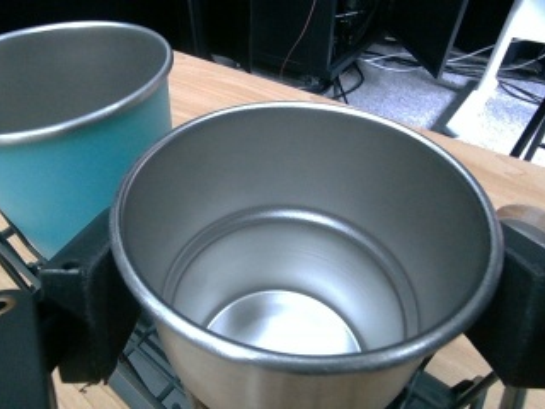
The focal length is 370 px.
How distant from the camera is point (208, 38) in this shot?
1.55m

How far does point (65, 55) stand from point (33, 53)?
12mm

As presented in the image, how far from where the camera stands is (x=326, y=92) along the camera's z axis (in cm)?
165.2

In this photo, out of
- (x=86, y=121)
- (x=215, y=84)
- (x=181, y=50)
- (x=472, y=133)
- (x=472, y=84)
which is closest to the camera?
(x=86, y=121)

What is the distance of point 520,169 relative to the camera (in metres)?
0.33

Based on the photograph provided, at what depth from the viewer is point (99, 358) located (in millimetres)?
67

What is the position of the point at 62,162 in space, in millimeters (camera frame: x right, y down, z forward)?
(-61, -12, 104)

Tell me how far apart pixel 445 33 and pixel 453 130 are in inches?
14.30

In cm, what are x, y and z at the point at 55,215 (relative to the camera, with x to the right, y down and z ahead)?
(-7.3, 0.4, 12.0)

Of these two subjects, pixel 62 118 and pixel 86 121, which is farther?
pixel 62 118

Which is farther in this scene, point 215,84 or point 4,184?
point 215,84

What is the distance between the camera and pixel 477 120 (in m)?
1.47

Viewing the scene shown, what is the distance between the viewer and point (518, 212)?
0.997 ft

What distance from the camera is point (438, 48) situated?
146.3 cm

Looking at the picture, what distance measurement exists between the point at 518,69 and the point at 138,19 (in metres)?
1.63

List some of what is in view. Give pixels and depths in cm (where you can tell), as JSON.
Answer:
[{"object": "steel cup", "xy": [309, 256]}, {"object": "teal cup", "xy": [46, 128], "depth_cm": 9.5}]

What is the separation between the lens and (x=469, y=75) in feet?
5.71

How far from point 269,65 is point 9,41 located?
156.6 cm
